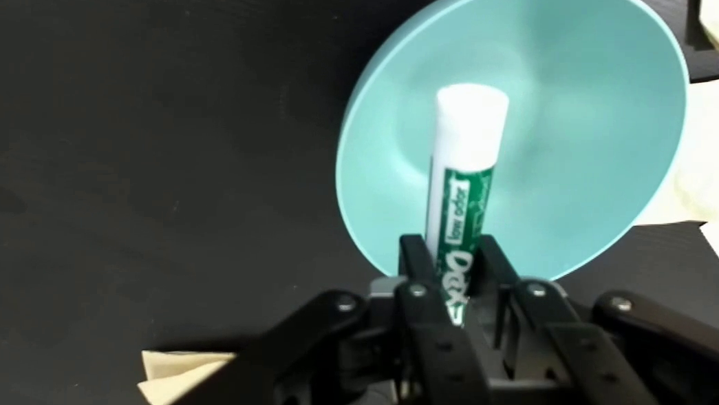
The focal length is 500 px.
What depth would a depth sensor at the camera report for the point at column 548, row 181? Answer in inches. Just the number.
11.9
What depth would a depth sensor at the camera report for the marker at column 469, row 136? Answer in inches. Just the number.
5.2
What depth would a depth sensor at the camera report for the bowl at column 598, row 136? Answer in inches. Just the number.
11.1
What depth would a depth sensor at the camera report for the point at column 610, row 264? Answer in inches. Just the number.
15.5
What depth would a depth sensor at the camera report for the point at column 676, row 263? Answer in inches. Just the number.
15.8
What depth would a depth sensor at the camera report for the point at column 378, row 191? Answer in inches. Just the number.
10.7
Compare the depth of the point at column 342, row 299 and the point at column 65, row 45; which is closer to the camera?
point at column 342, row 299
